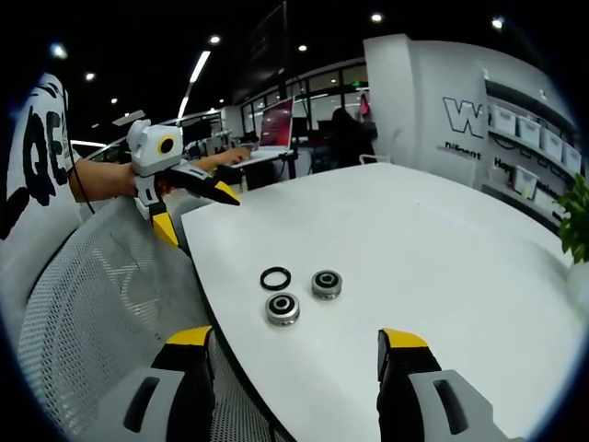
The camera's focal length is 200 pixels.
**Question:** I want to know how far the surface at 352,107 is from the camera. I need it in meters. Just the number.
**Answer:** 2.724

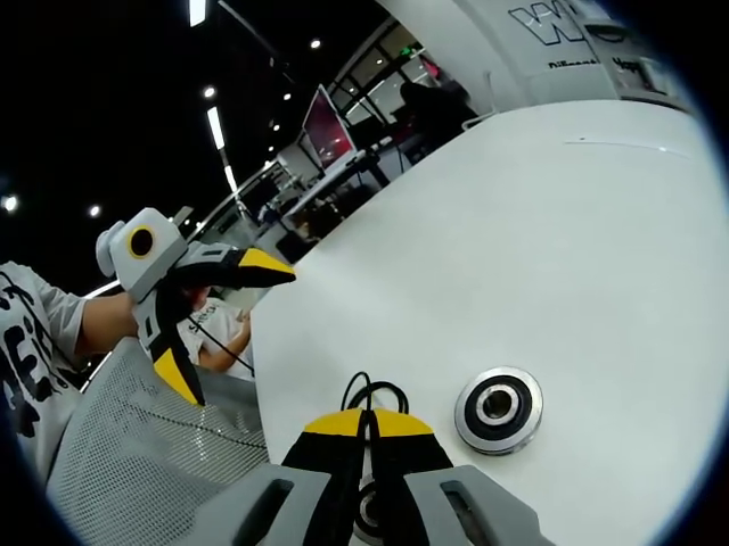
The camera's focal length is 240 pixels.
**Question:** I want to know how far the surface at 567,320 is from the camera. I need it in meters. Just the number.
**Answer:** 0.104

